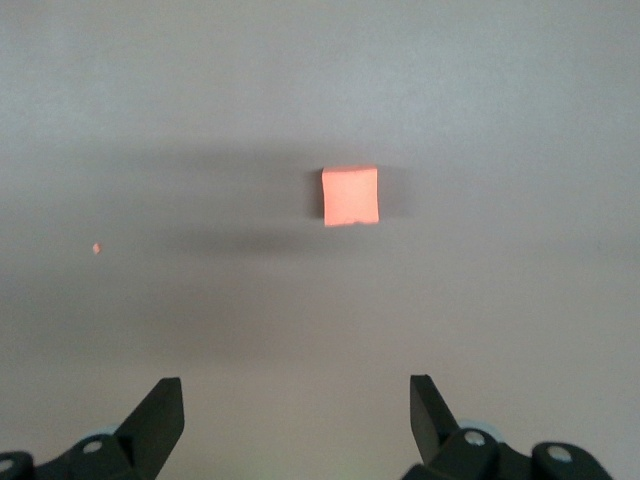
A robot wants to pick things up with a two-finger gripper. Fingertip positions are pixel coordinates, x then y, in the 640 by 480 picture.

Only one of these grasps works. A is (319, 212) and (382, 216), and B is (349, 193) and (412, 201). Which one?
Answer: A

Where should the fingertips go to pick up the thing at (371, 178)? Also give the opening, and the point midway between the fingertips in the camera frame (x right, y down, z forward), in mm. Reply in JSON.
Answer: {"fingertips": [[316, 195], [384, 191]], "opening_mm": 82, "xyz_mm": [34, -58, 469]}

